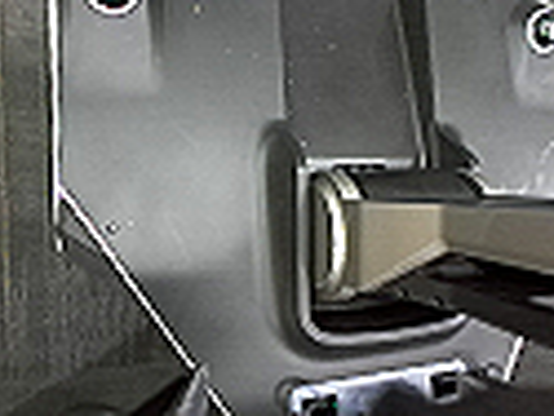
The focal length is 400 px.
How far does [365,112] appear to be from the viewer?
0.490 metres

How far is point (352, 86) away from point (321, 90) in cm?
4.3

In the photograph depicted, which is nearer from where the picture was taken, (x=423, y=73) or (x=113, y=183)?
(x=113, y=183)

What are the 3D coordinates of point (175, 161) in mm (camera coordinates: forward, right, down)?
(383, -99, -45)

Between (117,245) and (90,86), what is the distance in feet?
0.495

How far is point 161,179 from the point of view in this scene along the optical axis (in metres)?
0.378

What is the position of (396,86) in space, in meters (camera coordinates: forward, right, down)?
(0.512, 0.150, -0.153)

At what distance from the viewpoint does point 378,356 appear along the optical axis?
43.8 centimetres

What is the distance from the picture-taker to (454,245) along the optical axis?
26.6 cm

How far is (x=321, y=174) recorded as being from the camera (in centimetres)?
37.7

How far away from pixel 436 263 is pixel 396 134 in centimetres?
25.1

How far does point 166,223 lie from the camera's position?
37.7 centimetres

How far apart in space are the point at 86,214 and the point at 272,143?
19.3 centimetres

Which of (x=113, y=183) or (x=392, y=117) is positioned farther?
(x=392, y=117)

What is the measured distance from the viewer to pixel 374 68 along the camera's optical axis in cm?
50.6

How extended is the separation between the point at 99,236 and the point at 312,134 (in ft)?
0.835

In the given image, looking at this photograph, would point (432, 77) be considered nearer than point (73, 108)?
No

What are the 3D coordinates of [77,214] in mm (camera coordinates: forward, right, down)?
(355, -183, 6)

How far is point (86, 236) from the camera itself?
0.365 m

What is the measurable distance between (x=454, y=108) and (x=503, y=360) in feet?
1.037

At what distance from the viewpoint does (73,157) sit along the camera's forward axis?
14.02 inches
